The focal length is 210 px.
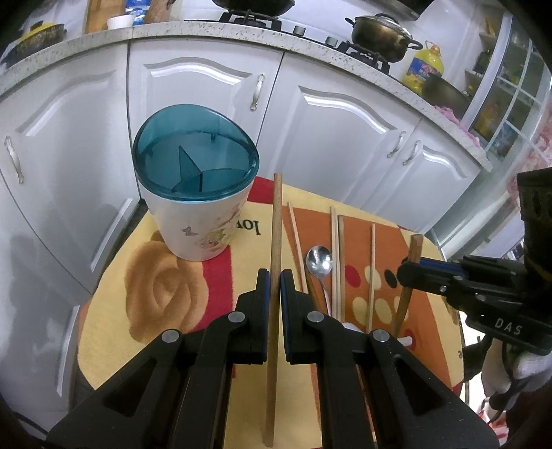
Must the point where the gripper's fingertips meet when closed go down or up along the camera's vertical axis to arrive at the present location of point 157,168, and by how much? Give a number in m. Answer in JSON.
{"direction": "up", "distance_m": 0.093}

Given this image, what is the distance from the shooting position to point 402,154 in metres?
0.58

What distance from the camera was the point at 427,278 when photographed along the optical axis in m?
0.12

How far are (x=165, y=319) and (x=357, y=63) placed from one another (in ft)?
2.01

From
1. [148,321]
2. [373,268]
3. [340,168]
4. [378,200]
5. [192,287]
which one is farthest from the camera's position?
[378,200]

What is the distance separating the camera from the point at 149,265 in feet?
0.71

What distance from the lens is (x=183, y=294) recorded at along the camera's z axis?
8.22 inches

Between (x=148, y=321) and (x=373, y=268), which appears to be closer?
(x=148, y=321)

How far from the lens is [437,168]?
58.8 cm

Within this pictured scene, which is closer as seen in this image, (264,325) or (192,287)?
(264,325)

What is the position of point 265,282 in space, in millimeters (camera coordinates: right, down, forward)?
(-4, 29, 106)

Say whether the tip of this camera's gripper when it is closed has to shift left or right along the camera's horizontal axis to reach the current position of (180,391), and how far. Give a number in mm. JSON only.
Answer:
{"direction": "left", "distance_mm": 32}

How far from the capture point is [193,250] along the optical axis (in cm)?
21.4

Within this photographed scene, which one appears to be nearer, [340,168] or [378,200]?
[340,168]

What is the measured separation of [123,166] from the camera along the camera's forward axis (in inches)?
23.38

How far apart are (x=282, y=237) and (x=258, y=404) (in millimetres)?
217

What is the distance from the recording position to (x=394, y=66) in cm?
70.9

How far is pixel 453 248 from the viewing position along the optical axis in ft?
2.58

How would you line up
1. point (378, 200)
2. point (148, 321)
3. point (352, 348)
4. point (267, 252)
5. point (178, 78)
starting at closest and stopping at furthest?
1. point (352, 348)
2. point (148, 321)
3. point (267, 252)
4. point (178, 78)
5. point (378, 200)

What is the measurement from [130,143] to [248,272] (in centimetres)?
68.5

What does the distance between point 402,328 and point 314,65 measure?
583 mm

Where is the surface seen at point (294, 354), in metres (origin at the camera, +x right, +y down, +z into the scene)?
(0.008, 0.046, 0.066)

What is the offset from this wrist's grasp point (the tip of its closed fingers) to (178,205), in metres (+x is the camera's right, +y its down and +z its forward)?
(-0.072, -0.050, 0.021)

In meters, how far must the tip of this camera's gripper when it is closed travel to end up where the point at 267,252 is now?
0.14

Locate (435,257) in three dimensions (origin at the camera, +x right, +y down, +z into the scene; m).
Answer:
(0.365, 0.071, 0.371)

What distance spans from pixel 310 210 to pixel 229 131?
7.54 inches

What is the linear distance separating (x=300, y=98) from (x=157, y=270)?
0.52m
